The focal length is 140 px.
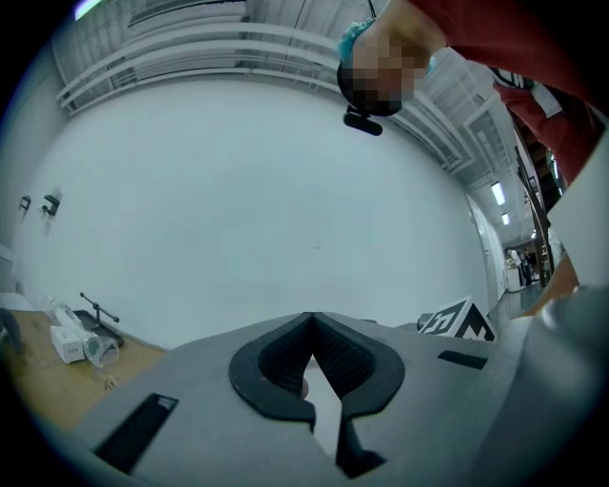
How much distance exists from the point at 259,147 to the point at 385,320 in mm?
973

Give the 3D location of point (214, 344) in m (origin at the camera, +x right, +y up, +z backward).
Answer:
(-0.048, -0.053, -0.057)

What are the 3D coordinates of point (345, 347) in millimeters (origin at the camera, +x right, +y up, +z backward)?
(21, -60, -70)

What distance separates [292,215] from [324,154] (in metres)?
0.440

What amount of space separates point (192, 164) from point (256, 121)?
0.453 metres

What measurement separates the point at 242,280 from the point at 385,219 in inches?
28.29

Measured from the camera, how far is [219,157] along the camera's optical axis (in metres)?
0.522

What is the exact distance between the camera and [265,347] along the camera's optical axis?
0.198ft

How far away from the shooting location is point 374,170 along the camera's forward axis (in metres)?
0.815

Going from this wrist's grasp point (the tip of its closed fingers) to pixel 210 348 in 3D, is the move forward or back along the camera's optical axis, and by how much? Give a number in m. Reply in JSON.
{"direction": "back", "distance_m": 0.057}

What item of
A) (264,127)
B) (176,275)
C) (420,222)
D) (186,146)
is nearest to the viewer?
(176,275)

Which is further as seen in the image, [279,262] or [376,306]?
[376,306]

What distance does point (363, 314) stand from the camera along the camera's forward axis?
0.507 meters

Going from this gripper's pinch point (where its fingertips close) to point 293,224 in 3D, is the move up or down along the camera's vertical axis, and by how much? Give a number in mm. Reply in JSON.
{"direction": "up", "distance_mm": 118}

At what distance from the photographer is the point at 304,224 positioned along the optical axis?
1.792 feet

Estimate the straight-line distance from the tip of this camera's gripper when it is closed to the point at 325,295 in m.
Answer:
0.404

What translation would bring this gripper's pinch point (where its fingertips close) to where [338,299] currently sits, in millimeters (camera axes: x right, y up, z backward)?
(101, -154, -387)

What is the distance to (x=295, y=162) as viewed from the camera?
632 mm

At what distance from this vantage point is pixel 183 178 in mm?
445

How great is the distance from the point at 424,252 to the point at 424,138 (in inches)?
63.99

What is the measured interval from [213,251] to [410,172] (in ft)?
4.803

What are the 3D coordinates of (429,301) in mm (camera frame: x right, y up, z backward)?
(697, -345, -646)

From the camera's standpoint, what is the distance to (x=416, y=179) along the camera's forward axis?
1.011 meters

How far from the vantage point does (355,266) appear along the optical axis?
1.831ft

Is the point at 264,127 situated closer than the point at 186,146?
No

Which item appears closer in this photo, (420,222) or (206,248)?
(206,248)

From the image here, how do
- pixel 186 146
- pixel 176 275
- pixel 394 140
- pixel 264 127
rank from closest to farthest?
pixel 176 275 → pixel 186 146 → pixel 264 127 → pixel 394 140
